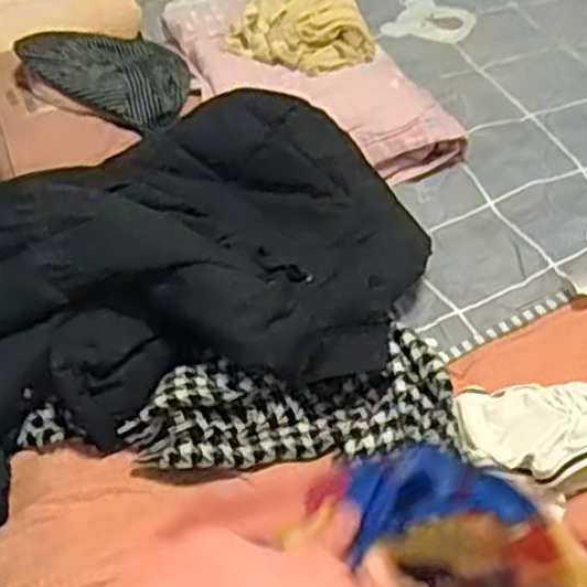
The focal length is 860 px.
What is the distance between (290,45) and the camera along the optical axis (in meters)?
1.338

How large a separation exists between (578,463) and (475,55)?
890 millimetres

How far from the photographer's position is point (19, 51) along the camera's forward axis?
1.224 metres

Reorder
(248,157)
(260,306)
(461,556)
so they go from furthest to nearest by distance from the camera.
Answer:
(248,157), (260,306), (461,556)

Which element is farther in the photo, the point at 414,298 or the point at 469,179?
the point at 469,179

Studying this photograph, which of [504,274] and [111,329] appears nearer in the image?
[111,329]

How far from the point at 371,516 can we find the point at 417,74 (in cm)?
105.4

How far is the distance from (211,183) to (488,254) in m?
0.399

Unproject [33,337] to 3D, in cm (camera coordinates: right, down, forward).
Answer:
(-29.3, 4.9, 96.8)

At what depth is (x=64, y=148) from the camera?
1.159 meters

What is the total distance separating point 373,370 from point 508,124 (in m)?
0.633

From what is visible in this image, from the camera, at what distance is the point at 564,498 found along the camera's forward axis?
0.917m

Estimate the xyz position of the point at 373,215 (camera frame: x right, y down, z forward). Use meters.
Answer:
(0.104, -0.101, 1.126)

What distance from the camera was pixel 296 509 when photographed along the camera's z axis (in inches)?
25.79

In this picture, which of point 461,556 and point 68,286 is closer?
point 461,556

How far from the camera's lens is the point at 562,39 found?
1.599m

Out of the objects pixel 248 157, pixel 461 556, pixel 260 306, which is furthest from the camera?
pixel 248 157

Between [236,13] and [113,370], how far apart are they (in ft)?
2.353

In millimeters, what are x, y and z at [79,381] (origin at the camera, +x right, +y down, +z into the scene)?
(-235, 97, 940)

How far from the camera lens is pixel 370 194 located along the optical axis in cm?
113.8

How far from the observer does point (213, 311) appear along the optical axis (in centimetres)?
92.5

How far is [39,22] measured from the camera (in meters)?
1.423

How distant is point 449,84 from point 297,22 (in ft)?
0.967
